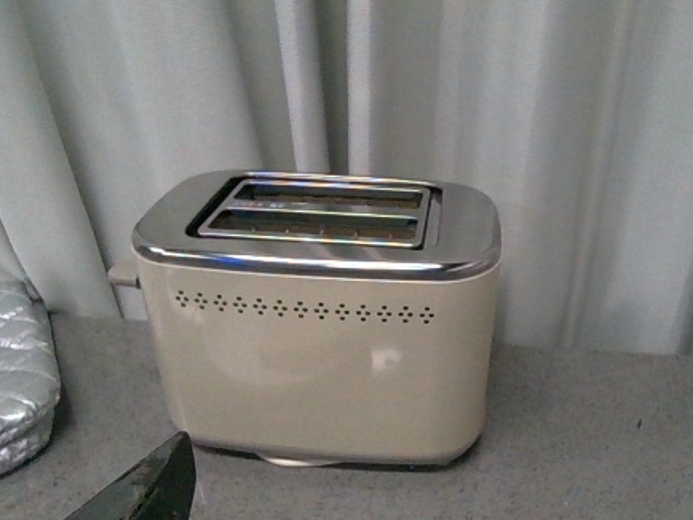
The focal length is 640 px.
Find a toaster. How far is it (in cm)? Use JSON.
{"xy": [320, 307], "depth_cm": 40.2}
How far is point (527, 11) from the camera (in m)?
0.50
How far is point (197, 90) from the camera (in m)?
0.53
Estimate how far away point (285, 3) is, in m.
0.50
